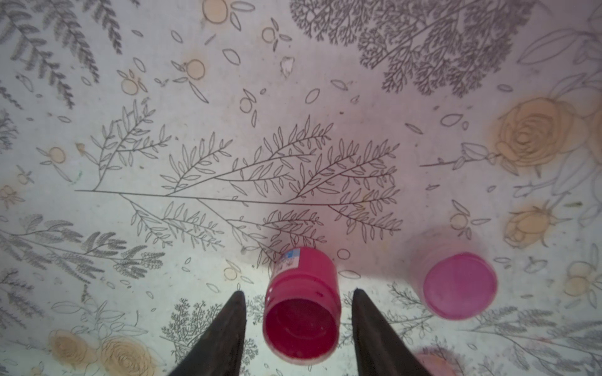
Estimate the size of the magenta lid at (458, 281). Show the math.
Real span ~ 2.9 cm
Opposite edges: (449, 257), (471, 317)
Span in the image = sqrt((471 - 449)**2 + (317 - 257)**2) = 64 px
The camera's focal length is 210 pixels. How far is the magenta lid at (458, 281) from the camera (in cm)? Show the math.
Distance = focal length * real span / span in the image = 210 * 2.9 / 64 = 9.5 cm
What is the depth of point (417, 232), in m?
0.104
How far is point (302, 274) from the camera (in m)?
0.087
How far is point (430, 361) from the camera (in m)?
0.120
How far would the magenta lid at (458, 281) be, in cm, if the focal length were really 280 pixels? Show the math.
Distance = focal length * real span / span in the image = 280 * 2.9 / 64 = 12.7 cm
